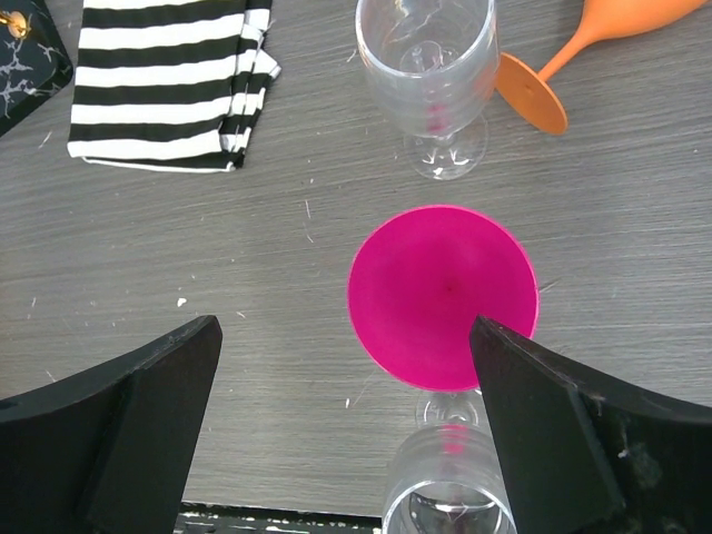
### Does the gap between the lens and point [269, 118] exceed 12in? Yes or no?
yes

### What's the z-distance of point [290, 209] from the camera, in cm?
Maybe 38.8cm.

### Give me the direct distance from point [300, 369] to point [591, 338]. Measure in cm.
Roughly 23.4cm in a straight line.

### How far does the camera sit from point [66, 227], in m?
Looks like 0.454m.

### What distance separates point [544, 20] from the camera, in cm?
Roughly 33.4cm.

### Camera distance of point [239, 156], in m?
It's roughly 0.393m from the lens.

